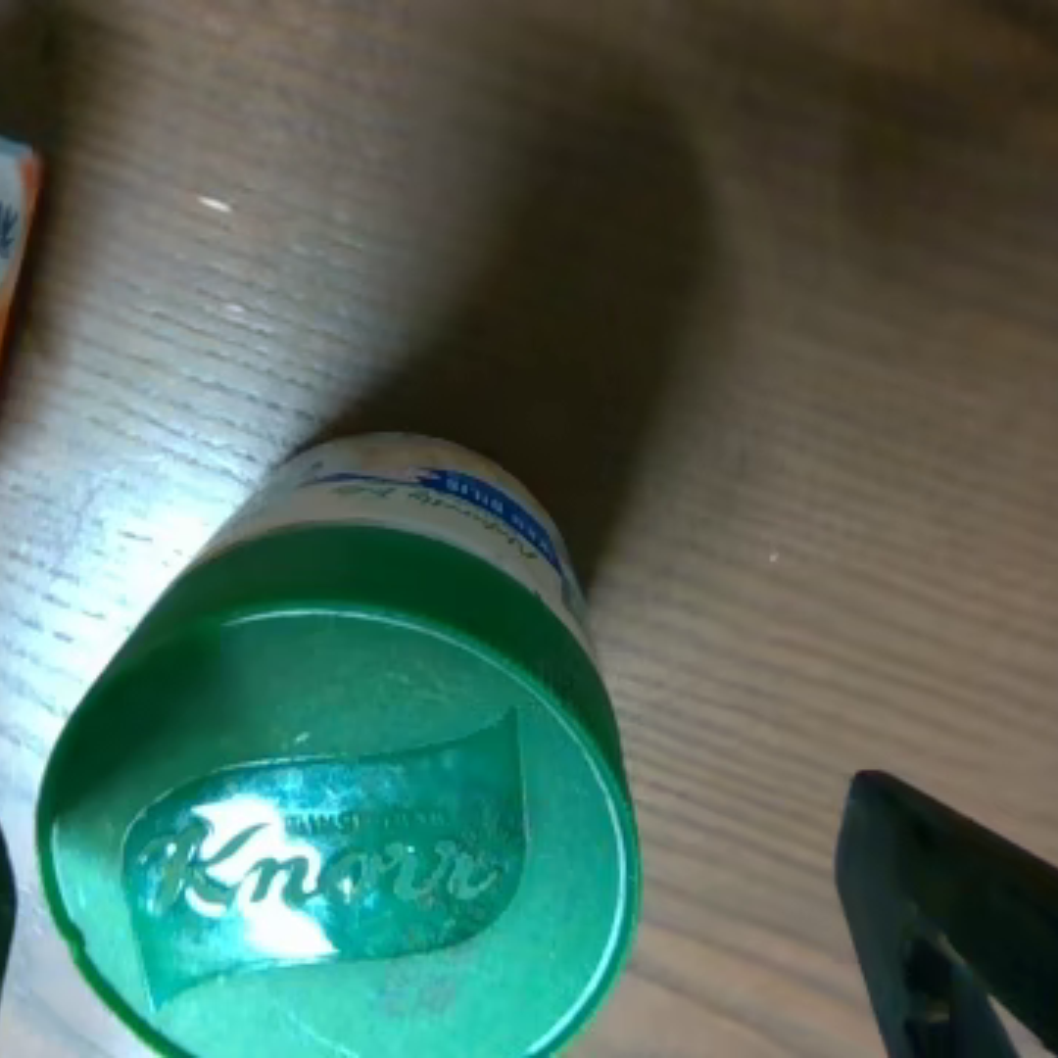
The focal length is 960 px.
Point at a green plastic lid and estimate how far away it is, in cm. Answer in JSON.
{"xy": [339, 833], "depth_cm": 10.0}
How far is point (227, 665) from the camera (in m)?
0.097
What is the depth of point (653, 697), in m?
0.183
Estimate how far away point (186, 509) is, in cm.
18.1
